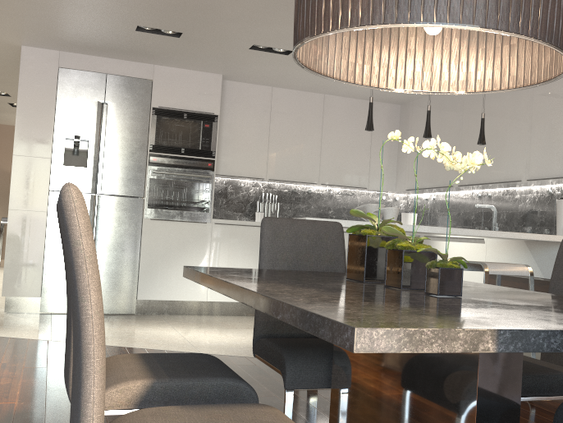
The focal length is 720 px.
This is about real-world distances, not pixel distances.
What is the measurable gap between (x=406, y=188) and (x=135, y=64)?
126 inches

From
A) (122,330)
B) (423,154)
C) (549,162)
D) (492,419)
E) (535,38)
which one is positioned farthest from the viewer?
(122,330)

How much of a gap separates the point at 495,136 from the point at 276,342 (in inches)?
174

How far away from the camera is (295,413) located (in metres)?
3.64

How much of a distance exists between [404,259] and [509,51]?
639mm

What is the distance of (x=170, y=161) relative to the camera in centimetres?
743

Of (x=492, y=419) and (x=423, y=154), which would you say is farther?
(x=423, y=154)

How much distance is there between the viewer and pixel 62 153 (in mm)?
7136

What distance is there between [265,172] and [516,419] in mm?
6456

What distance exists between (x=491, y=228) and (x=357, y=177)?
1.84 meters

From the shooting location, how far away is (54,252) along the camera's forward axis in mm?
7108

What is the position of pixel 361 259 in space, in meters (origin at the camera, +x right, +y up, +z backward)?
(0.25, -0.15, -2.27)

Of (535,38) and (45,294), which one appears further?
(45,294)

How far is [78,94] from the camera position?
7.18 metres

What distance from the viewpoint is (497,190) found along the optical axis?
274 inches

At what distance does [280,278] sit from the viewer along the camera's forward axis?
7.40 feet

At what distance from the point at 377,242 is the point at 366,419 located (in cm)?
54

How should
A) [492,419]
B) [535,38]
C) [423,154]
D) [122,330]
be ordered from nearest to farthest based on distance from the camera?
[492,419] < [535,38] < [423,154] < [122,330]

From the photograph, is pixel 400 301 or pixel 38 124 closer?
pixel 400 301

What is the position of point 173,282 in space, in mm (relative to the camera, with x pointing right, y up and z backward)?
(-1079, -712, -7419)

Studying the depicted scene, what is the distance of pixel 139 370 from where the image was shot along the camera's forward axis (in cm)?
208

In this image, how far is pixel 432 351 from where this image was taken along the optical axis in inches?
45.7

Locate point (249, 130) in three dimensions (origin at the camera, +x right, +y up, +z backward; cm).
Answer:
(-34, 88, -792)
